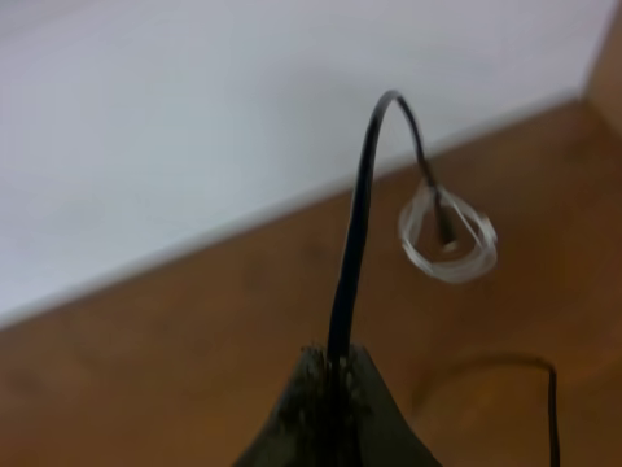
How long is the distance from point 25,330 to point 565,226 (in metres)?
0.768

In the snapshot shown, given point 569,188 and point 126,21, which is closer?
point 126,21

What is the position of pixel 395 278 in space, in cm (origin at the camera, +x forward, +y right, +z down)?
(54.4, 11.1, 5.8)

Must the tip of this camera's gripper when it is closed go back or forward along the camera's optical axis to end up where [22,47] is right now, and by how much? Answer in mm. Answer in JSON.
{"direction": "forward", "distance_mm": 252}

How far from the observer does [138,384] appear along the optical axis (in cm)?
54.6

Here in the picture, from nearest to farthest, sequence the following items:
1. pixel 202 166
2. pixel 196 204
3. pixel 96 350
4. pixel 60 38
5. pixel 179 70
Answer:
pixel 60 38 < pixel 179 70 < pixel 202 166 < pixel 196 204 < pixel 96 350

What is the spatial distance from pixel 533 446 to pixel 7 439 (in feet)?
2.067

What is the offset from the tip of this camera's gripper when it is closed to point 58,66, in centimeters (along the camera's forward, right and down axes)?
(27.1, -22.0, -17.8)

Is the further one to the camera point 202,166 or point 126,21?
point 202,166

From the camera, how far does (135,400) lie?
0.537 m

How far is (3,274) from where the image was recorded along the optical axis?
1.767 feet

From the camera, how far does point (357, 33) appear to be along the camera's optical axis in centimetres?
42.8

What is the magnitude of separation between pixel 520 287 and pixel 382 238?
0.183 metres

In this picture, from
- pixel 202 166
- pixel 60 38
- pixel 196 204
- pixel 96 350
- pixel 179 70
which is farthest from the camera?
pixel 96 350

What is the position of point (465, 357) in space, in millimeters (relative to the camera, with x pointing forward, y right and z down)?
(477, 179, 142)

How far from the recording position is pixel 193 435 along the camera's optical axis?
1.641ft

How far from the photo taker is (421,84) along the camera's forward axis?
0.509 meters

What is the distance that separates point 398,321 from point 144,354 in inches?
13.26

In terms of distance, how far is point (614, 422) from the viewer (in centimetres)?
41.4

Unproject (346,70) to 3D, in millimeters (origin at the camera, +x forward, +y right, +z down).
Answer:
(459, 40, -179)

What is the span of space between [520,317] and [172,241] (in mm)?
459

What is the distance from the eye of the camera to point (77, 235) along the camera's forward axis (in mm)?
525

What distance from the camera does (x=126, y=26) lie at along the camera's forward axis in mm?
359

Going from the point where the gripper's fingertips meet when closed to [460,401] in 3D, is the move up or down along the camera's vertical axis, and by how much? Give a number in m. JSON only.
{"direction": "down", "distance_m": 0.150}

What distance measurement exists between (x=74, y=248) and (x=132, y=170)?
0.497ft

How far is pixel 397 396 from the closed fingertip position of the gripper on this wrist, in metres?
0.417

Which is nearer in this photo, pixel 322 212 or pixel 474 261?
pixel 474 261
